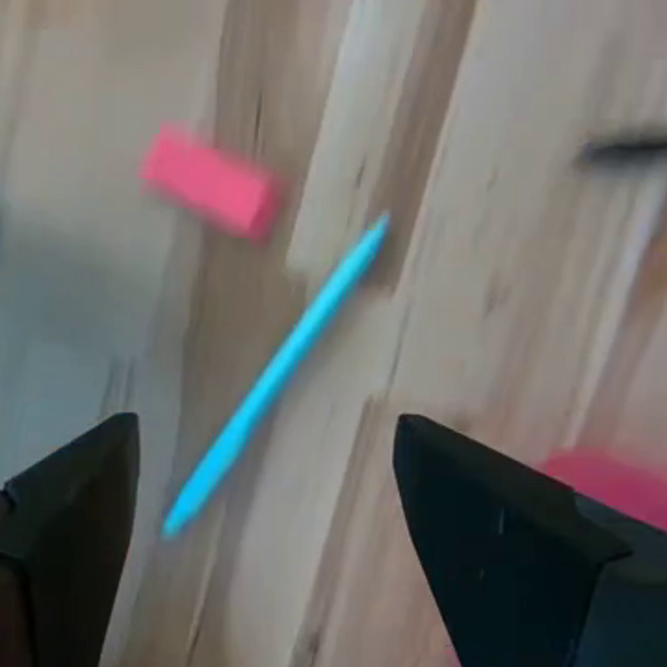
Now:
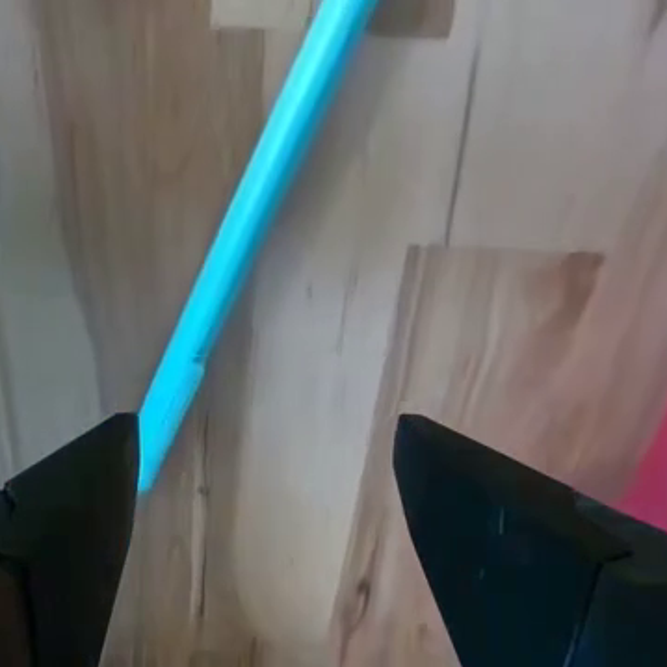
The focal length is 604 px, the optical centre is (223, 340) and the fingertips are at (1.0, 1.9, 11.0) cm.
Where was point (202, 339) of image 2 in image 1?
[246, 426]
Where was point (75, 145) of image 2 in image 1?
[204, 304]
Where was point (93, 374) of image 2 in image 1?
[172, 454]
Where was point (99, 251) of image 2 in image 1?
[201, 370]
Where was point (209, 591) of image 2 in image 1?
[203, 629]
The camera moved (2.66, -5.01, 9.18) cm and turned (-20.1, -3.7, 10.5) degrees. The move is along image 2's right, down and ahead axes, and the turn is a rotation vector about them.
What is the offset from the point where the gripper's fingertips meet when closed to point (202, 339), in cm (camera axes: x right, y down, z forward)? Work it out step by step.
Match in image 1: (246, 426)
Lens distortion: small
Without the rotation = (246, 426) rotated by (20.1, 3.7, -10.5) degrees = (282, 203)
Shift in y = 203 − 339 = -136 px
Pixels from centre = 203 − 340 = -137 px
Depth = (focal length × move down − pixels from centre × move ahead) ÷ shift = (604 × (-5.01) − (-137) × 9.18) ÷ (-136) = (-3026.04 − (-1257.66)) ÷ (-136) = -1768.38 ÷ (-136) = 13.0 cm
Right of the camera = (x − centre x) × depth ÷ focal length = (202 − 223) × 13.0 ÷ 604 = -0.5 cm
Down from the camera = (y − centre y) × depth ÷ focal length = (339 − 340) × 13.0 ÷ 604 = 0.0 cm
From the fingertips = (right, down, depth) − fingertips = (-0.5, 0.0, 13.0) − (1.0, 1.9, 11.0) = (-1.5, -1.9, 2.0) cm
Is that point where the fingertips would close? no
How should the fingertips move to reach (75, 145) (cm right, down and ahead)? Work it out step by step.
Match in image 1: (204, 304)
Lens distortion: small
Without the rotation = (204, 304) rotated by (20.1, 3.7, -10.5) degrees = (216, 79)
Shift in x = 216 − 75 = 141 px
Pixels from centre = 216 − 223 = -7 px
Depth = (focal length × move right − pixels from centre × move ahead) ÷ shift = (604 × 2.66 − (-7) × 9.18) ÷ 141 = (1606.64 − (-64.26)) ÷ 141 = 1670.9 ÷ 141 = 11.9 cm
Right of the camera = (x − centre x) × depth ÷ focal length = (75 − 223) × 11.9 ÷ 604 = -2.9 cm
Down from the camera = (y − centre y) × depth ÷ focal length = (145 − 340) × 11.9 ÷ 604 = -3.8 cm
From the fingertips = (right, down, depth) − fingertips = (-2.9, -3.8, 11.9) − (1.0, 1.9, 11.0) = (-3.9, -5.7, 0.9) cm
Is that point where the fingertips would close? no
